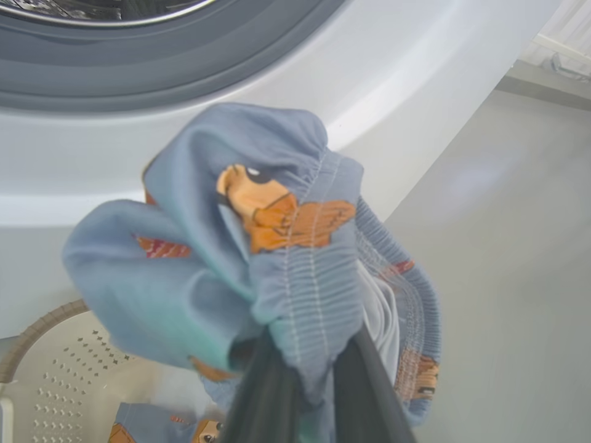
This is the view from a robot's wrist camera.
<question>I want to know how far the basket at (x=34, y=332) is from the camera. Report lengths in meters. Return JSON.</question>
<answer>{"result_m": 0.250}</answer>
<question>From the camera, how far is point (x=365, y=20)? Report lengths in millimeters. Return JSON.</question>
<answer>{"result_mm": 164}</answer>
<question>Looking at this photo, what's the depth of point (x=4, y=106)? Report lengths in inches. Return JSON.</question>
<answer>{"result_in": 5.9}</answer>
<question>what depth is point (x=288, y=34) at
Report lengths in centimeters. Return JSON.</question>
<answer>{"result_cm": 15.7}</answer>
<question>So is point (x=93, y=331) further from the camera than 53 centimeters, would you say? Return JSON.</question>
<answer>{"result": false}</answer>
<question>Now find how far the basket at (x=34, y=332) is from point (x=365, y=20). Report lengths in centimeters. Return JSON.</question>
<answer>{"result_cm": 32.5}</answer>
